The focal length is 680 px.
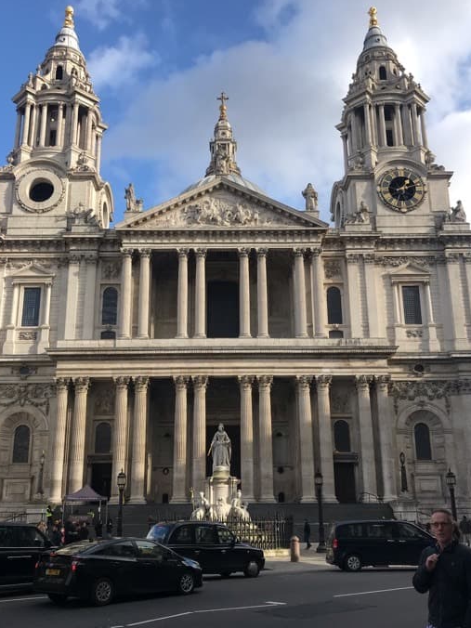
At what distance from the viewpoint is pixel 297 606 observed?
570 inches

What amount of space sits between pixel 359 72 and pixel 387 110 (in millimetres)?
5563

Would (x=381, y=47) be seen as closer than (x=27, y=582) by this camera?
No

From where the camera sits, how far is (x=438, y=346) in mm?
47058

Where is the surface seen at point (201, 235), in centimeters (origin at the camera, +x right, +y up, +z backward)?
(-235, 537, -4675)

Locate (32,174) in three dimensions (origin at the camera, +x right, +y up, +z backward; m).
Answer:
(-15.55, 10.68, -52.26)

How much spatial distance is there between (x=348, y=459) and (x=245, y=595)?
93.8 ft

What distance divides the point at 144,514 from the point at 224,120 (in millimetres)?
45608

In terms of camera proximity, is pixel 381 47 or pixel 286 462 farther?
pixel 381 47

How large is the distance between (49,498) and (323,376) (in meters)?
18.3

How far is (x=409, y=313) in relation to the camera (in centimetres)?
4863

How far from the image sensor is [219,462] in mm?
34713

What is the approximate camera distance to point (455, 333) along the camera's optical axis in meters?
47.2

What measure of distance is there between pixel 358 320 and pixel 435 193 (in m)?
13.1

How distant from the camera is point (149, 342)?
43.8 metres

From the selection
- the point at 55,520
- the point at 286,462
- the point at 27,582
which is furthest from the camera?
the point at 286,462

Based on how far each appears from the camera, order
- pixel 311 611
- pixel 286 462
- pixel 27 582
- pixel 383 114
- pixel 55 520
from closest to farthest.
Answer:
1. pixel 311 611
2. pixel 27 582
3. pixel 55 520
4. pixel 286 462
5. pixel 383 114

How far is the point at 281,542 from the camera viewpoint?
31.1 meters

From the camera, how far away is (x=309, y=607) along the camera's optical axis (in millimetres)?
14364

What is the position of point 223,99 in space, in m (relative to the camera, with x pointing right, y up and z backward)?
(-1.21, 21.42, -68.58)

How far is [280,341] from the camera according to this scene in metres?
43.9

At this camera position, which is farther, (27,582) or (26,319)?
(26,319)

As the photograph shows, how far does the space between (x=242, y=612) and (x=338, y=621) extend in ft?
6.71
